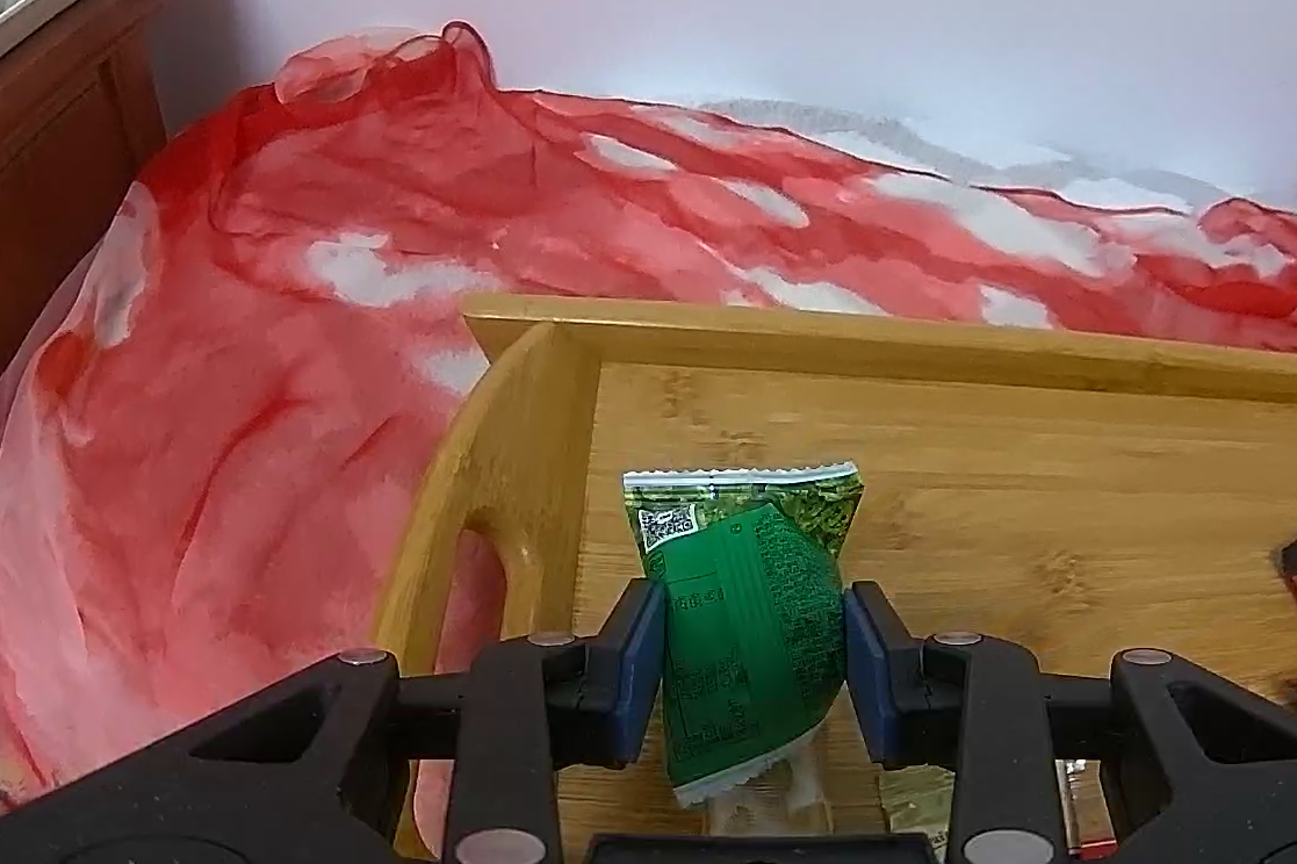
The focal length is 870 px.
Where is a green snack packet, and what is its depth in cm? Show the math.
Pixel: (742, 552)
Edges: (742, 470), (754, 775)
Apparent span = sqrt((754 - 742)**2 + (775 - 470)**2) = 305 px
Actual span ~ 5.7 cm
Distance from the camera = focal length * actual span / apparent span = 870 * 5.7 / 305 = 16.3 cm
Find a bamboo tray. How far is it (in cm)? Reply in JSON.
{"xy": [1078, 499], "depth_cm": 24.5}
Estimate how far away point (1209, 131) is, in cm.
50.4
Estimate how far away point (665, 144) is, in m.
0.40
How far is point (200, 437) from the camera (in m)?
0.24
